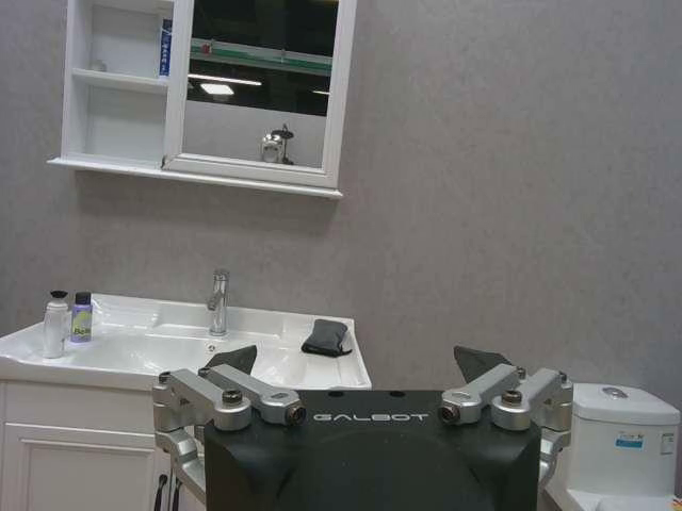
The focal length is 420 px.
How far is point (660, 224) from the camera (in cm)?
130.8
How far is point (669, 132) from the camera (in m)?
1.275
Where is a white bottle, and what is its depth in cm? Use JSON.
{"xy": [55, 327], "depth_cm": 89.2}
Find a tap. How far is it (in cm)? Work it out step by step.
Pixel: (216, 303)
Edge pixels: (216, 335), (218, 269)
Apparent size = √((218 − 216)² + (335 − 269)²) = 66 px
Real size ≈ 19.6 cm
Depth = focal length × real size / apparent size = 420 × 19.6 / 66 = 124.7 cm
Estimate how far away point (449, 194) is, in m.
1.262
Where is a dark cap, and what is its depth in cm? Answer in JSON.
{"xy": [83, 295], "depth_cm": 99.3}
